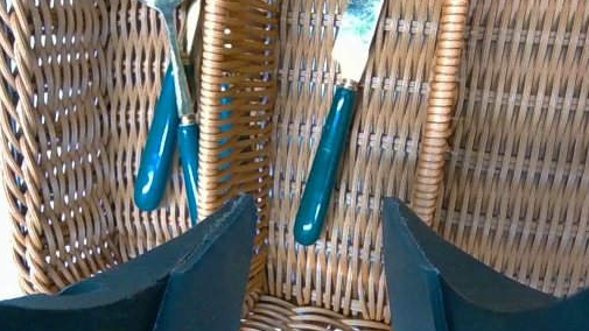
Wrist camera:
Tell me how much farther the gripper must advance to line up with the knife near <364, 6>. Measure in cm. Leave out the unit.
=> 9.8
How much more forward travel do the fingers need to be level with the wicker tray near <561, 98>? Measure in cm. Leave out the unit.
=> 6.2
Is the knife near <364, 6> further left than the gripper is? (Y/N)
=> N.
How far to the side of the end effector does the wicker tray near <561, 98> lie? Measure in cm. Leave out the unit. Count right as positive.
=> 10.3
